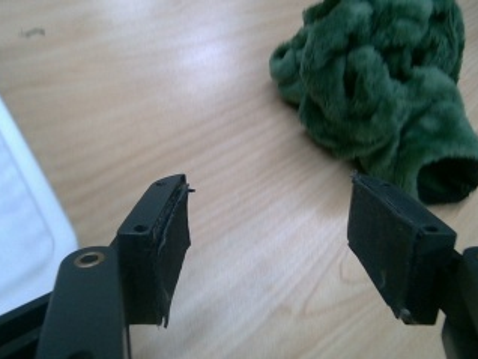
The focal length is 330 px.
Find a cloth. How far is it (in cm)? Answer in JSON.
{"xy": [381, 83], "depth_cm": 16.0}
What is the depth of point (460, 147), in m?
0.161
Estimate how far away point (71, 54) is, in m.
0.256
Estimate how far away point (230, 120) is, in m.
0.225
